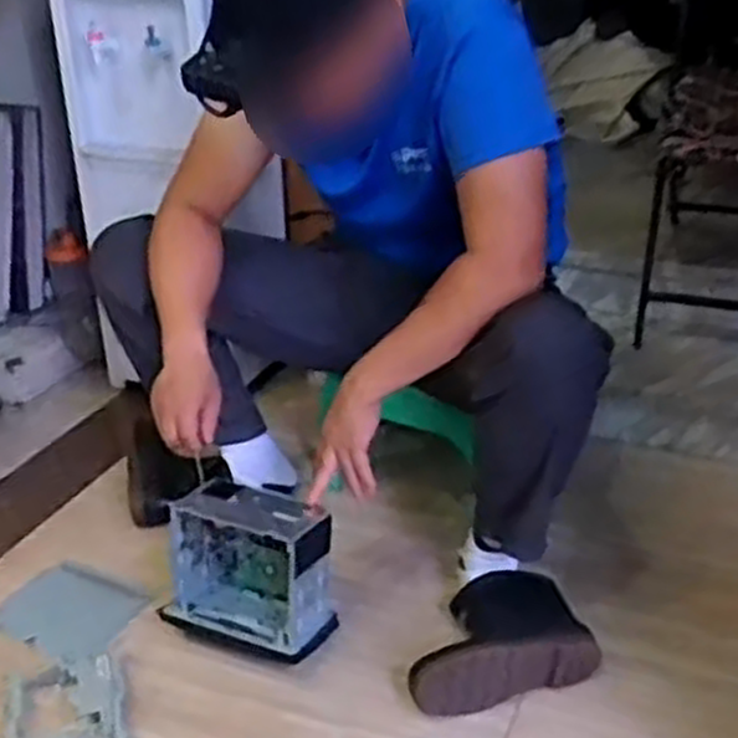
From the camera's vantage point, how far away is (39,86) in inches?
69.80

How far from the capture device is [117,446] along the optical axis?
5.412 feet

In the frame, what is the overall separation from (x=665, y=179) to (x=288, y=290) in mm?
596

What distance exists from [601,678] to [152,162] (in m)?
1.034

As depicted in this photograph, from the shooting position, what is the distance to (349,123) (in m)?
1.109

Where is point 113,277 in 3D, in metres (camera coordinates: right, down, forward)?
(-0.345, -0.122, 1.374)

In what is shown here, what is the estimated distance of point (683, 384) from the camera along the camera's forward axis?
1.524 m

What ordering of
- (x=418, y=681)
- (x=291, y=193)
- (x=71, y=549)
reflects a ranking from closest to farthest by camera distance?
(x=418, y=681) < (x=71, y=549) < (x=291, y=193)

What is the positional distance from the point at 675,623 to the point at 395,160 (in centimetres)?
70.2

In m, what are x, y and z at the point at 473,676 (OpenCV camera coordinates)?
(0.120, 0.352, 1.107)

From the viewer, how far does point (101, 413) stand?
5.906ft

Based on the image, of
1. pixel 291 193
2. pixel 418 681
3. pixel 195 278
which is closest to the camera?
pixel 418 681

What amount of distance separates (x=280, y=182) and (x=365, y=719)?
922mm

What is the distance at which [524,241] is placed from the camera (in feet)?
3.462

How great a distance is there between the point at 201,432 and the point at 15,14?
92.1 cm

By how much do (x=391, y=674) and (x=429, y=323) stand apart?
42.4cm

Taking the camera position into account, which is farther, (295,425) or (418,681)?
(295,425)

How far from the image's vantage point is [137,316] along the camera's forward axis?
1361 millimetres

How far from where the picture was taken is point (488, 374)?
105.5cm

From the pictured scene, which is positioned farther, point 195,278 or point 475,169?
point 195,278

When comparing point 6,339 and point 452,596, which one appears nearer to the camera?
point 452,596

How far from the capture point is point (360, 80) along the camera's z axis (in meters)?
1.086

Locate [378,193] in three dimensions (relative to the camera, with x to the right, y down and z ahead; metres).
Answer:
(0.012, -0.204, 1.179)
